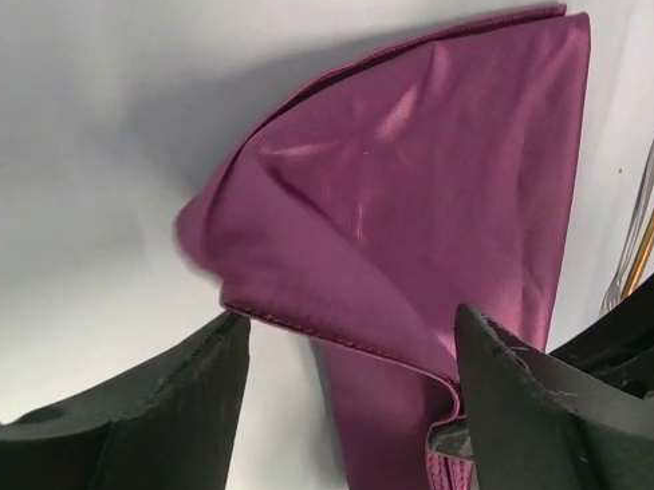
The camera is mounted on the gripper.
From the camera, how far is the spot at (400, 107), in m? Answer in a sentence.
In this image, the depth of the spot at (400, 107) is roughly 0.199 meters.
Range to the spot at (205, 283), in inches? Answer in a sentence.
Looking through the camera, the spot at (205, 283) is about 7.1 inches away.
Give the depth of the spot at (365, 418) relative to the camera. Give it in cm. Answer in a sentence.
The range from the camera to the spot at (365, 418) is 24.4 centimeters.
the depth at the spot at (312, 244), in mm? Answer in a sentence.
The range from the camera to the spot at (312, 244) is 183 millimeters.
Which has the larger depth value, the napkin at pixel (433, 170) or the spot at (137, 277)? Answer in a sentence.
In terms of distance to the camera, between the napkin at pixel (433, 170) and the spot at (137, 277) the larger belongs to the napkin at pixel (433, 170).
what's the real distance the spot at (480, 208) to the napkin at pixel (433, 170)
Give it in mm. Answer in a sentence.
Measured point to point, the spot at (480, 208) and the napkin at pixel (433, 170) are 46 millimeters apart.
